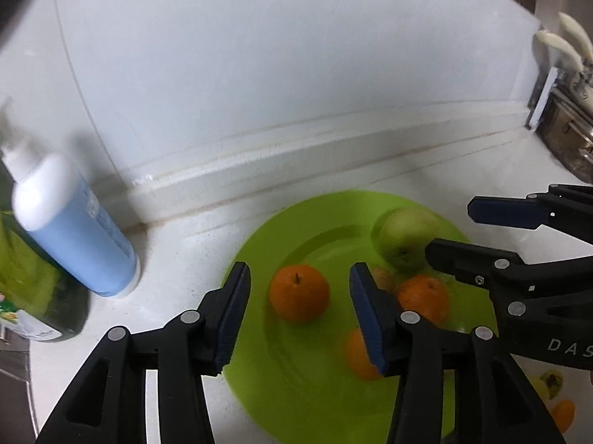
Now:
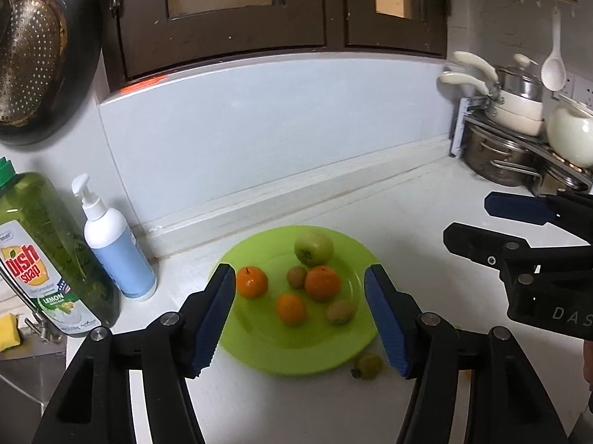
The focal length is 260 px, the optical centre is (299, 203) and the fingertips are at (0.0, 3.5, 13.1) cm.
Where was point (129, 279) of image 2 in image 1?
[92, 271]
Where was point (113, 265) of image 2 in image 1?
[61, 251]
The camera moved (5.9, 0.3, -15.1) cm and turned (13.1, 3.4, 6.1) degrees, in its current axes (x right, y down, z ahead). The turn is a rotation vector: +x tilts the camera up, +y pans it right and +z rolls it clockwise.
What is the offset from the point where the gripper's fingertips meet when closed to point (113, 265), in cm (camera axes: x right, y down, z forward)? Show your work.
Same point in image 1: (61, 251)
Lens distortion: too large to triangulate
Estimated depth ~ 24.5 cm
Right of the camera ~ -22.3 cm
Down from the camera ~ 7.4 cm
From the fingertips = (right, down, depth) - fingertips = (-22.3, 7.4, 24.5) - (0.0, 3.5, 13.1) = (-22.3, 3.9, 11.4) cm
Between the fingers? no
